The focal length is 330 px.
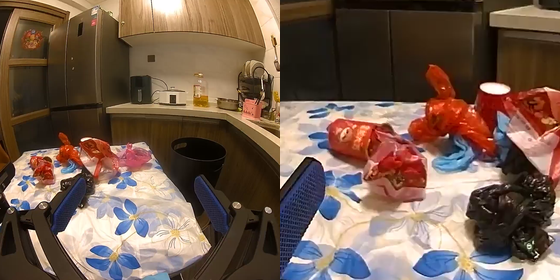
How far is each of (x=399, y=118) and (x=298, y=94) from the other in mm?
964

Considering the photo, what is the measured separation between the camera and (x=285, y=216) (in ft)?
0.296

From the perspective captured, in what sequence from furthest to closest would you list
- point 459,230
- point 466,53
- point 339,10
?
point 339,10
point 466,53
point 459,230

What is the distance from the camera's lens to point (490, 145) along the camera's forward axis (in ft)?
1.524

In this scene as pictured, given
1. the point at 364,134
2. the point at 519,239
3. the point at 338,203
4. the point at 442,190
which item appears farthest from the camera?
the point at 364,134

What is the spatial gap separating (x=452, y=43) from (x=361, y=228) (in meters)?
0.849

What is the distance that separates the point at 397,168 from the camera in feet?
1.235

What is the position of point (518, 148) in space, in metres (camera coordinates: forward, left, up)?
(0.411, -0.128, -0.013)

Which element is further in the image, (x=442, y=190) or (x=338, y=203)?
(x=442, y=190)

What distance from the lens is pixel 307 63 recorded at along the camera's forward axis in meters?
1.405

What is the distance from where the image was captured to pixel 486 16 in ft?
3.410

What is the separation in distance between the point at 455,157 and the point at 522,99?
0.428ft

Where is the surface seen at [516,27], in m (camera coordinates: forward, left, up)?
(1.016, -0.331, 0.380)

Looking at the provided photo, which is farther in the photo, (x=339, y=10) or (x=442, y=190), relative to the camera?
(x=339, y=10)

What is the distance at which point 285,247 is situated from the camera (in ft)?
0.293

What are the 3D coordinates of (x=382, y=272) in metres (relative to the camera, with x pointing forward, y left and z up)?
(0.299, 0.039, -0.132)

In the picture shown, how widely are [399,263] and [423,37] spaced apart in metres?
0.946

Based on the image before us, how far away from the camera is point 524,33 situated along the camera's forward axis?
3.365ft

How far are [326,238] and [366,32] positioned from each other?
1094 mm

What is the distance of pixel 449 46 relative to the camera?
42.30 inches

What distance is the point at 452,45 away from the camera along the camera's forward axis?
1.069 m

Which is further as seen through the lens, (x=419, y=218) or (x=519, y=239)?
(x=419, y=218)

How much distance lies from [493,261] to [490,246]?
0.021m
